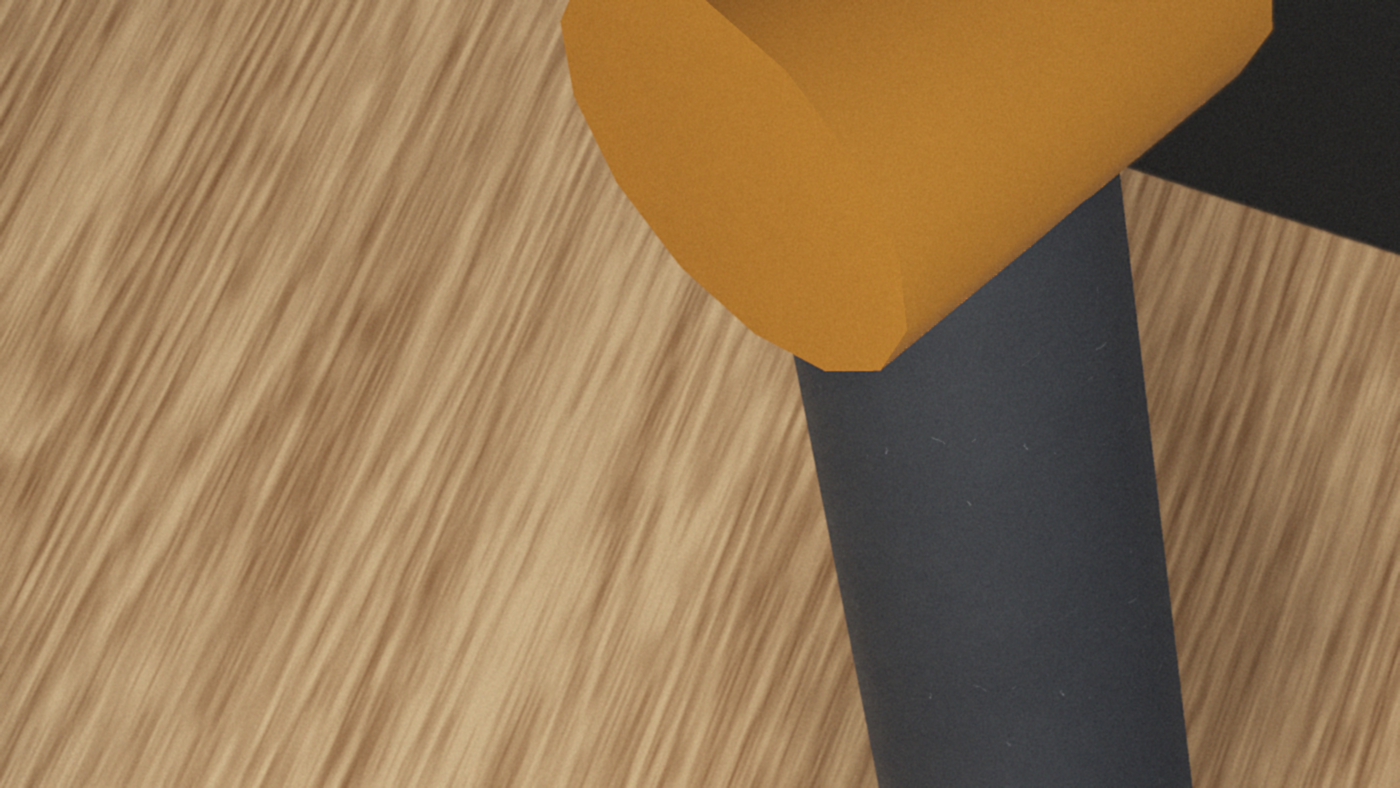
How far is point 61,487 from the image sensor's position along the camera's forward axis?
136.7 centimetres

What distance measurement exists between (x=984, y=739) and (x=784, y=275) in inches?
6.08

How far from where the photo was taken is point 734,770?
1330mm

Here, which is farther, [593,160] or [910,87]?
[593,160]

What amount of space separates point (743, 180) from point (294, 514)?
516mm

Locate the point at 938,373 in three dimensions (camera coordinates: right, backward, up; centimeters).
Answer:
(4.5, -91.2, 0.4)

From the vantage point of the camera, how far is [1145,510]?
0.973 metres

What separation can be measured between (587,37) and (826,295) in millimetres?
66

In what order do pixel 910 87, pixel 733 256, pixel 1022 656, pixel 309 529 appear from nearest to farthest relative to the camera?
pixel 910 87
pixel 733 256
pixel 1022 656
pixel 309 529

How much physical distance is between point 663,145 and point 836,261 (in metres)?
0.046

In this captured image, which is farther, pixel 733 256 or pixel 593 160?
pixel 593 160

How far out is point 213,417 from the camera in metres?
1.381

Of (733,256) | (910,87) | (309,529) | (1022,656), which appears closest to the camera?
(910,87)

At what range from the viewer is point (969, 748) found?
3.279 feet

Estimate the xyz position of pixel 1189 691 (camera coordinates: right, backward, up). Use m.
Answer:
(0.138, -1.349, -0.084)

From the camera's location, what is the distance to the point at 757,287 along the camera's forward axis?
2.931ft

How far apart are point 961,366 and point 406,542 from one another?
475 millimetres

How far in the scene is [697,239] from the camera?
90.0 centimetres

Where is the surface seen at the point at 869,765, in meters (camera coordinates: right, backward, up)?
(0.047, -1.332, -0.104)

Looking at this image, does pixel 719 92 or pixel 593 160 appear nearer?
pixel 719 92

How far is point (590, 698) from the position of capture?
4.394 feet

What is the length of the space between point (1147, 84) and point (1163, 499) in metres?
0.518

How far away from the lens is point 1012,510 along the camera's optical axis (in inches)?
37.09
